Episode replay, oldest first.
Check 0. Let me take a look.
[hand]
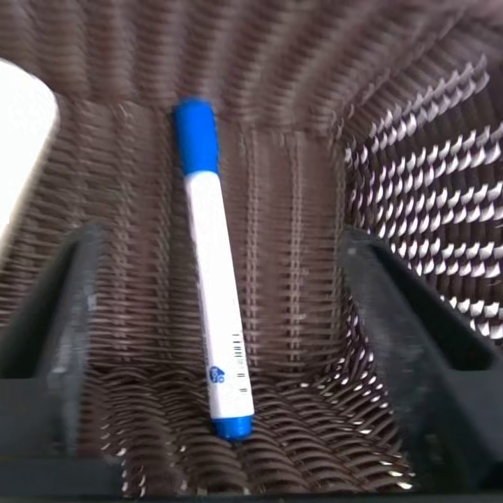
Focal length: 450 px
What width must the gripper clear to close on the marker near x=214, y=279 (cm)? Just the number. 1.6
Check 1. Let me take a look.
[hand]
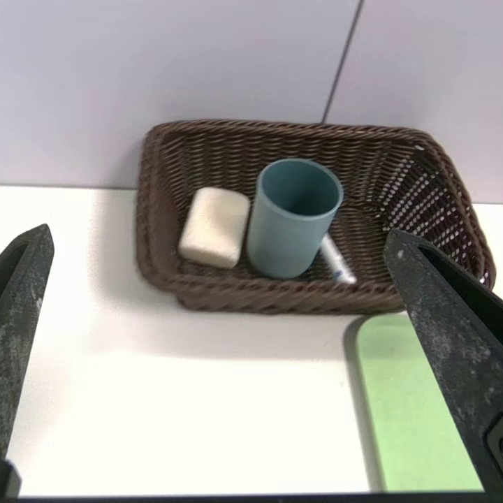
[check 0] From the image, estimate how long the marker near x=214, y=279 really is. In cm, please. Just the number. 15.9
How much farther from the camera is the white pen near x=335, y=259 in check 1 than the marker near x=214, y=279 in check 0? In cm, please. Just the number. 29.1
